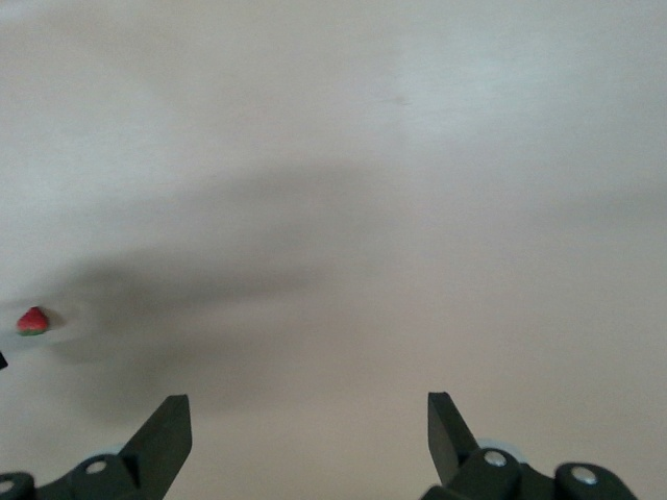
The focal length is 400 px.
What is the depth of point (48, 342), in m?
0.551
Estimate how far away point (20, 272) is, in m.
0.523
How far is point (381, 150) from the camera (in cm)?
45.5
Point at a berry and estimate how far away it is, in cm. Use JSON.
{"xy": [32, 322], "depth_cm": 52.8}
